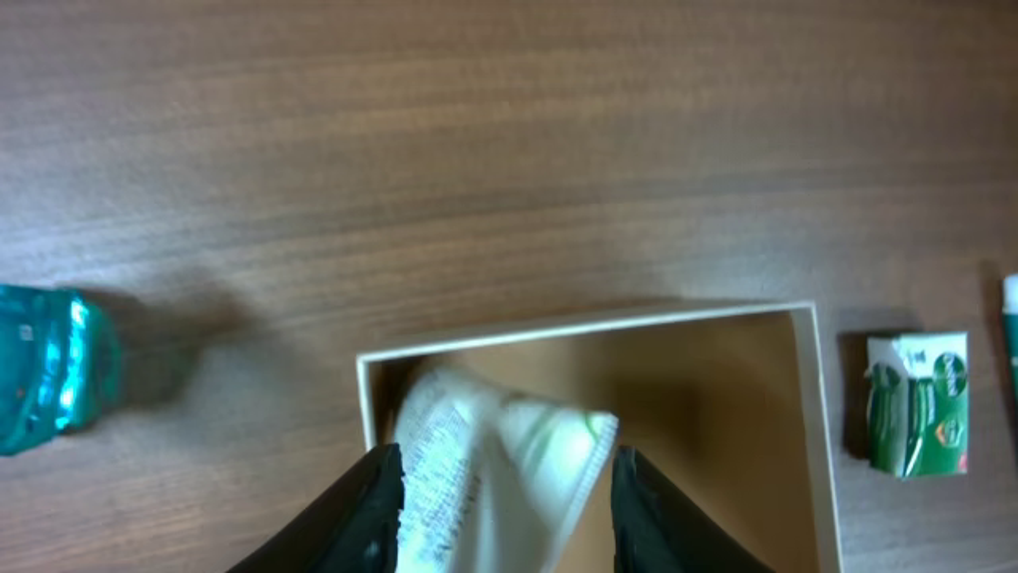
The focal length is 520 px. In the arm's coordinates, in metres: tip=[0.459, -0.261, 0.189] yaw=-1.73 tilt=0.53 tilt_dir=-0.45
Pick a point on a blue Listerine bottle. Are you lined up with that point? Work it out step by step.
Blue Listerine bottle: at (58, 339)
Going straight down, the gripper lands at: (448, 365)
Error right in the picture ≈ -0.179 m
Error up in the picture ≈ 0.015 m
Picture right, in the arm's axes = (cos(yaw), sin(yaw)) = (cos(-1.73), sin(-1.73)) = (-0.159, -0.987)
Picture up, in the arm's axes = (-sin(yaw), cos(yaw)) = (0.987, -0.159)
Move = error right * picture right + error up * picture up = -0.179 * (-0.159, -0.987) + 0.015 * (0.987, -0.159) = (0.043, 0.174) m
Target = tip + move = (0.459, -0.261) + (0.043, 0.174) = (0.502, -0.087) m
Distance to move = sqrt(0.043^2 + 0.174^2) = 0.179 m
Lined up (within 0.02 m)? 0.179 >= 0.02, so no
